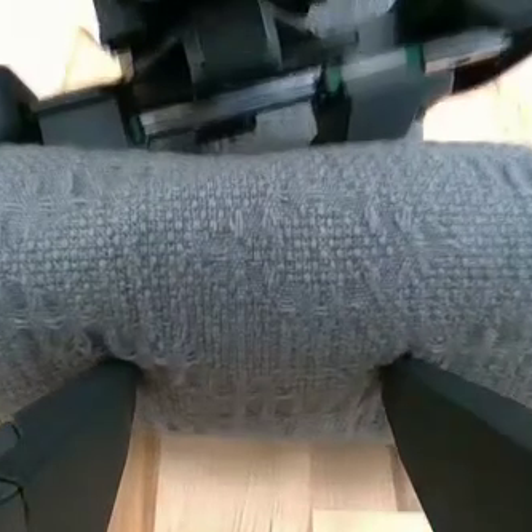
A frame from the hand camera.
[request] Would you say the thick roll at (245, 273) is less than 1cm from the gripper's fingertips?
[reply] No.
